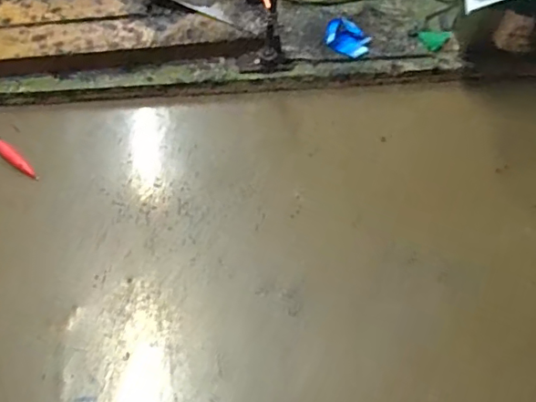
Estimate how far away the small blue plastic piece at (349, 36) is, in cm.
50.4
